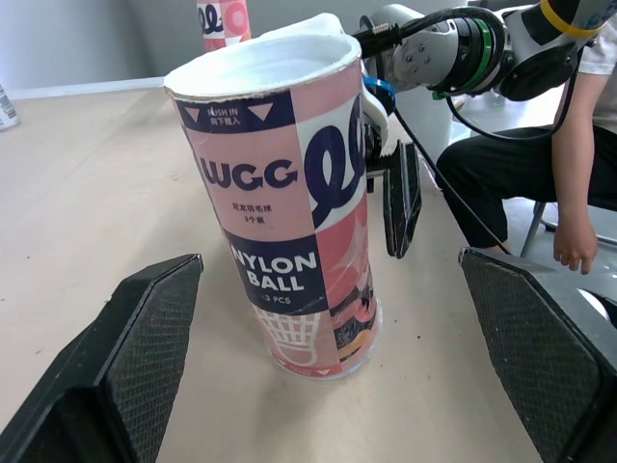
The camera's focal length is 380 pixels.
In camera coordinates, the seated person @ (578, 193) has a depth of 0.881 m.
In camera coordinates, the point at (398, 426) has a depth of 0.166 m.
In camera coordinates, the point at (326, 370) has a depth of 0.187 m.
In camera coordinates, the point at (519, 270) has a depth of 0.075 m.
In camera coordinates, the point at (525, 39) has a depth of 0.300 m.
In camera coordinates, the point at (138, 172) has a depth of 0.409 m.
